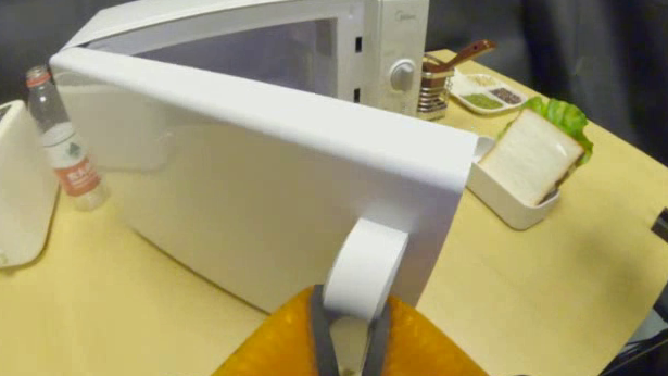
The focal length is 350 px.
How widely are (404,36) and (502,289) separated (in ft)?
1.23

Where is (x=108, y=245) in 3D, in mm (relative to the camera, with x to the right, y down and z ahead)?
(-304, 98, 394)

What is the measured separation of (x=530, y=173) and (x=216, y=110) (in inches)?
15.57

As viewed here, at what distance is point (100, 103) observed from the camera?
193 millimetres

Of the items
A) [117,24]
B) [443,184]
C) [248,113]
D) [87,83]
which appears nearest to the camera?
[443,184]

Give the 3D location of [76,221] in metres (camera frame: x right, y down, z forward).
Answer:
(-0.389, 0.072, 0.420)

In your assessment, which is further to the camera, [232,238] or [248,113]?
[232,238]

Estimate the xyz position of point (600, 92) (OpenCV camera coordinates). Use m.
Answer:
(0.861, -0.316, 0.838)

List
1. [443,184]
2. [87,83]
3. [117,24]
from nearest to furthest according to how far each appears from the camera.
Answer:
[443,184]
[87,83]
[117,24]

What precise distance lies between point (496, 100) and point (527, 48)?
0.60 m

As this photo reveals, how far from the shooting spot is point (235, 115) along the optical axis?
13.7 centimetres

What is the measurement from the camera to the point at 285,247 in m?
0.19

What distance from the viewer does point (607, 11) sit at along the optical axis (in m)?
0.64

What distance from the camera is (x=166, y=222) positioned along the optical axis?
277mm

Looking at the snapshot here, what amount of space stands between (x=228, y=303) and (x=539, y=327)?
0.34m

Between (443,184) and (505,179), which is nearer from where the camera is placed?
(443,184)

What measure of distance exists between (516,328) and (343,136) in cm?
33.1

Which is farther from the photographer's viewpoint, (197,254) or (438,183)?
(197,254)

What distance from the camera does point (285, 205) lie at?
0.531 ft

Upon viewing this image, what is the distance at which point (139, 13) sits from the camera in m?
0.31

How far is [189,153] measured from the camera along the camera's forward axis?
17.2 centimetres

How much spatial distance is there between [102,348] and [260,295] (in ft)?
0.70

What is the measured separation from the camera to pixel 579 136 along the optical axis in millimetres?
360
